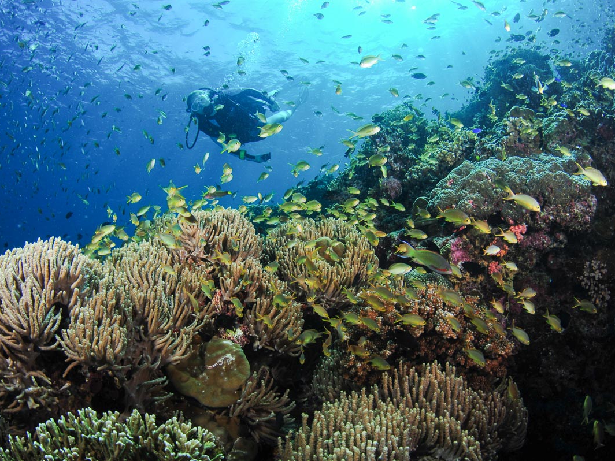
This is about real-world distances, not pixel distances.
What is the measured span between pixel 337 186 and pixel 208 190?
5.33m

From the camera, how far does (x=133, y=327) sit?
139 inches

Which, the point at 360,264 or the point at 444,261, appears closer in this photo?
the point at 444,261

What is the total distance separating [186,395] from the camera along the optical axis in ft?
12.7

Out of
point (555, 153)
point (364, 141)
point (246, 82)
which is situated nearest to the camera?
point (555, 153)

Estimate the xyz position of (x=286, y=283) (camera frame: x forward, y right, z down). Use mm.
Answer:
(5221, -338, 890)

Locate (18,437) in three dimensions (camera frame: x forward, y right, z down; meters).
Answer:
(2.65, -2.38, 1.71)

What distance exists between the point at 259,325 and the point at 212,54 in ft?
129

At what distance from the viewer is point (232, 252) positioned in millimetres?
5341

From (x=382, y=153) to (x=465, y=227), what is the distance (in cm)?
463

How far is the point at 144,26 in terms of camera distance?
30.5 m

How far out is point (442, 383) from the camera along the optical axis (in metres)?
3.77

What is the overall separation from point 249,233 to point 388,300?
2.71 m

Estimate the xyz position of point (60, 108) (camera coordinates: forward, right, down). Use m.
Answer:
(45.23, -34.81, -17.30)

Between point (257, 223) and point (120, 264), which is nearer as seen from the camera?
point (120, 264)

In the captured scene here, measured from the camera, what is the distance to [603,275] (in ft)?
19.1

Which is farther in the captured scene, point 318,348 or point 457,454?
point 318,348

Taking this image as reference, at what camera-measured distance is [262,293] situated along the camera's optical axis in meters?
4.87

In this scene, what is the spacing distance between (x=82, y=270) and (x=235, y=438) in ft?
9.31

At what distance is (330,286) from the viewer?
200 inches

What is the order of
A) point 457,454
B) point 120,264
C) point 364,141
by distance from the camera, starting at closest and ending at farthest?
point 457,454
point 120,264
point 364,141

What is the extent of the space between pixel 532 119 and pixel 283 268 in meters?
8.81

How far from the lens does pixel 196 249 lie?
524cm
